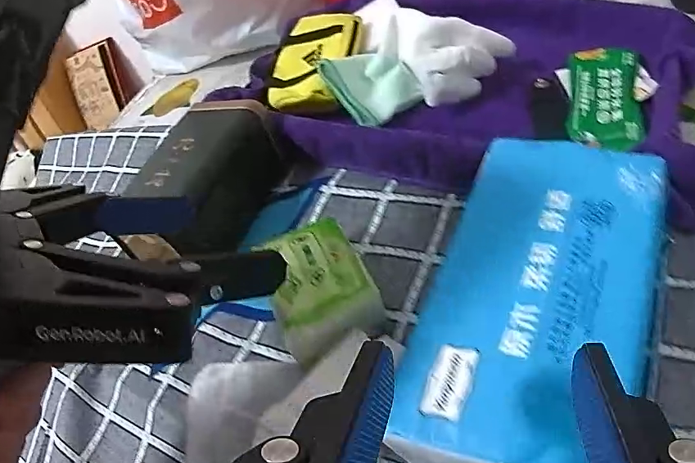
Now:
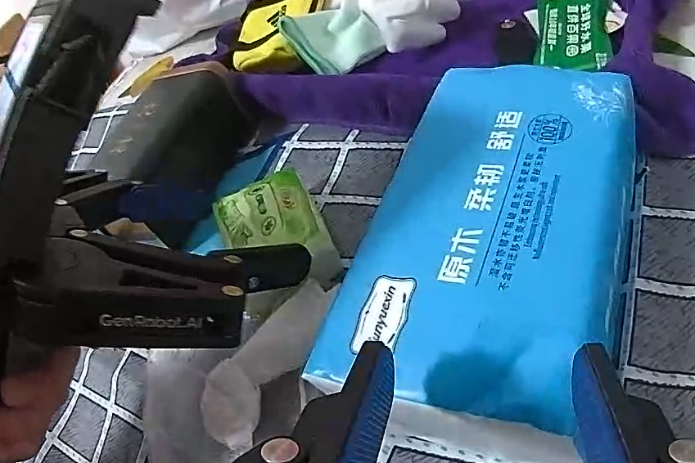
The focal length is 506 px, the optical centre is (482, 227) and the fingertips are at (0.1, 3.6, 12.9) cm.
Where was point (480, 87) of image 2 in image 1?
[529, 163]
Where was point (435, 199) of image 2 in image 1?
[492, 273]
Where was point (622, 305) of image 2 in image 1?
[647, 367]
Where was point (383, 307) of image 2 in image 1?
[449, 374]
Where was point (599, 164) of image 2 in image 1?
[639, 247]
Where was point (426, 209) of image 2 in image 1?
[483, 282]
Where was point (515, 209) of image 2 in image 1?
[567, 288]
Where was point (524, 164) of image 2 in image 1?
[574, 245]
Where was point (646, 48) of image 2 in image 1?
[675, 123]
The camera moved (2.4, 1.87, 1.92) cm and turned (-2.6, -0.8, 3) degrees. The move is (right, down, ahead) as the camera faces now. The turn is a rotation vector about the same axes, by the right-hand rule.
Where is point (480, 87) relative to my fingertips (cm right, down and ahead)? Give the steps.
Same point in image 1: (529, 163)
Lens distortion: small
With the camera's turn undone = (529, 163) rotated by (2.6, 0.8, -3) degrees = (532, 137)
Parallax in x = 532 - 480 = 52 px
Pixels from centre = 532 - 482 = 50 px
Depth = (focal length * move right - pixels from centre * move ahead) / parallax = (506 * 2.4 - 50 * 1.92) / 52 = (1214.4 - 96) / 52 = 1118.4 / 52 = 21.5 cm
Right of the camera = (x - centre x) * depth / focal length = (480 - 482) * 21.5 / 506 = -0.1 cm
Down from the camera = (y - centre y) * depth / focal length = (87 - 227) * 21.5 / 506 = -5.9 cm
Offset = (right, down, depth) - fingertips = (-0.1, -5.9, 21.5) - (0.1, 3.6, 12.9) = (-0.2, -9.5, 8.6) cm
Would the fingertips close on that exact spot? no
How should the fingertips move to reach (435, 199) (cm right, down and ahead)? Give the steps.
Same point in image 1: (492, 273)
Lens distortion: small
With the camera's turn undone = (492, 273) rotated by (2.6, 0.8, -3) degrees = (501, 249)
Parallax in x = 501 - 435 = 66 px
Pixels from centre = 501 - 482 = 19 px
Depth = (focal length * move right - pixels from centre * move ahead) / parallax = (506 * 2.4 - 19 * 1.92) / 66 = (1214.4 - 36.48) / 66 = 1177.92 / 66 = 17.8 cm
Right of the camera = (x - centre x) * depth / focal length = (435 - 482) * 17.8 / 506 = -1.7 cm
Down from the camera = (y - centre y) * depth / focal length = (199 - 227) * 17.8 / 506 = -1.0 cm
Offset = (right, down, depth) - fingertips = (-1.7, -1.0, 17.8) - (0.1, 3.6, 12.9) = (-1.8, -4.6, 4.9) cm
Would the fingertips close on that exact spot? no
